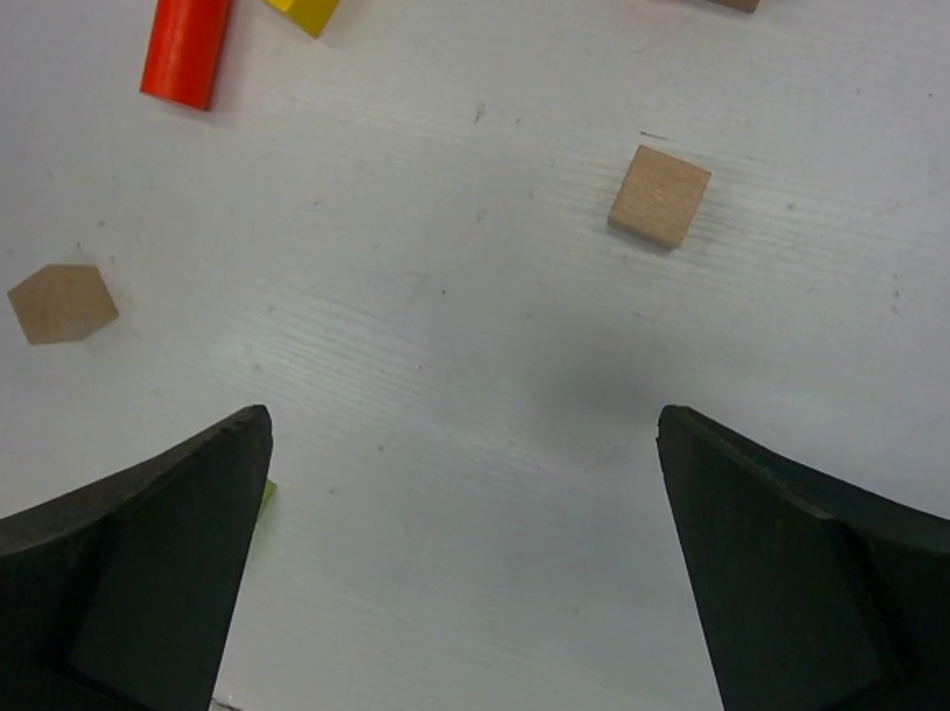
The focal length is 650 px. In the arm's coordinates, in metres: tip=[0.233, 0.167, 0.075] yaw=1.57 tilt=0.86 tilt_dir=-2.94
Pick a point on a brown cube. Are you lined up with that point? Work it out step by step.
Brown cube: at (63, 303)
Where the gripper would land if lowered vertically: (528, 370)
Gap right in the picture ≈ -0.182 m
Gap up in the picture ≈ 0.026 m
Picture right, in the arm's axes = (cos(yaw), sin(yaw)) = (cos(1.57), sin(1.57)) = (0.001, 1.000)
Picture up, in the arm's axes = (-sin(yaw), cos(yaw)) = (-1.000, 0.001)
Move = gap right × picture right + gap up × picture up = -0.182 × (0.001, 1.000) + 0.026 × (-1.000, 0.001) = (-0.026, -0.182) m
Target = tip + move = (0.233, 0.167) + (-0.026, -0.182) = (0.207, -0.015) m
Length of the move = √((-0.026)² + (-0.182)²) = 0.184 m
Lined up (within 0.02 m)? 0.184 ≥ 0.02, so no
